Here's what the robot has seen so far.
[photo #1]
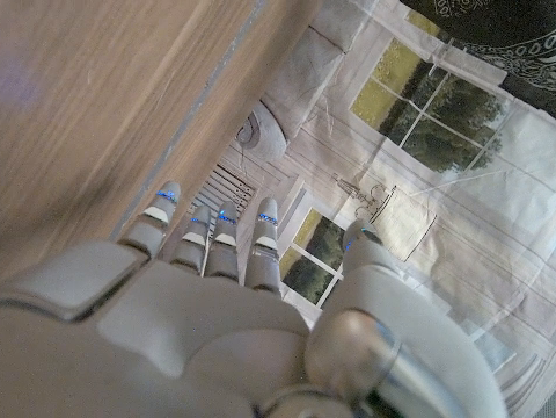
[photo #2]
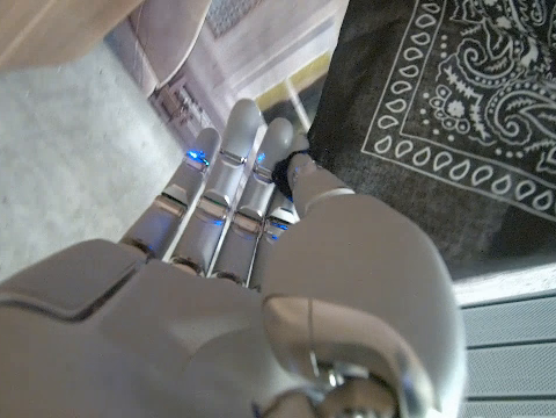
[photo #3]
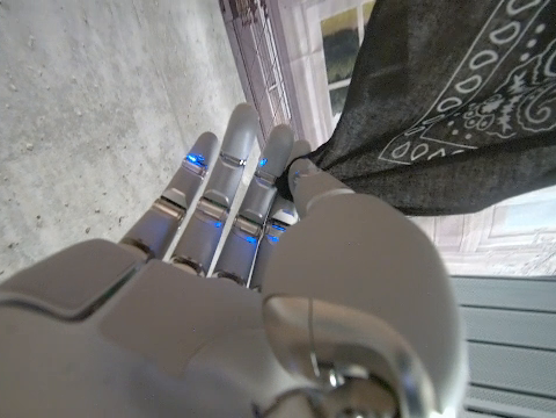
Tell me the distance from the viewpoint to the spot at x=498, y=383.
114.2cm
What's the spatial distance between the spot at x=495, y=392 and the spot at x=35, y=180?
162.1cm
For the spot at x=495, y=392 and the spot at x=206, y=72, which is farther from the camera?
the spot at x=495, y=392
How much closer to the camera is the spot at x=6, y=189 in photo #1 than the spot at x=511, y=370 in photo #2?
100.6cm
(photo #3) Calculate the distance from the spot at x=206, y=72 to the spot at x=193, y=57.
5.7cm
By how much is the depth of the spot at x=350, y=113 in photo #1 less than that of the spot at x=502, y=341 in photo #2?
66.3cm
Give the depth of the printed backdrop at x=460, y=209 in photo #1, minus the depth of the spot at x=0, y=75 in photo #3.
29.3cm
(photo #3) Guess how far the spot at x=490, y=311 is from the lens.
138.8cm
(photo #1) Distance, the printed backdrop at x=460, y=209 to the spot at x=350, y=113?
28.4cm
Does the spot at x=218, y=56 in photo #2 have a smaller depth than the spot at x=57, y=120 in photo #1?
no
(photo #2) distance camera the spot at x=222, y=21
47.3cm
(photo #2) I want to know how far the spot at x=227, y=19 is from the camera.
47.2cm
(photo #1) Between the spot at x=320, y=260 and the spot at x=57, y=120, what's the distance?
52.0cm
